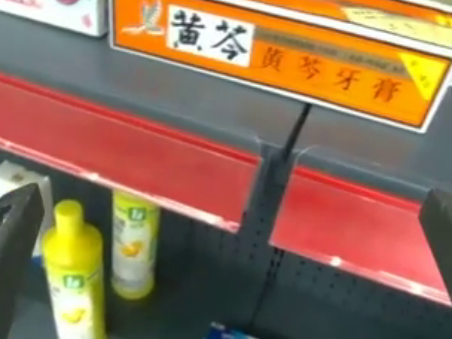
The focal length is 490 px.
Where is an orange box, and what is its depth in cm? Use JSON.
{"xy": [442, 6], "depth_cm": 28.8}
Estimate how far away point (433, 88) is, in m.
0.25
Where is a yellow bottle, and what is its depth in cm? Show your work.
Position in the image: (72, 244)
Opposite edges: (48, 283), (103, 280)
Span in the image = √((103 − 48)² + (283 − 280)²) = 55 px
True span ≈ 5.5 cm
Distance = focal length × true span / span in the image = 490 × 5.5 / 55 = 49.0 cm
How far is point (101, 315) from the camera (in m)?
0.56
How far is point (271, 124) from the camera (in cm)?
25.8
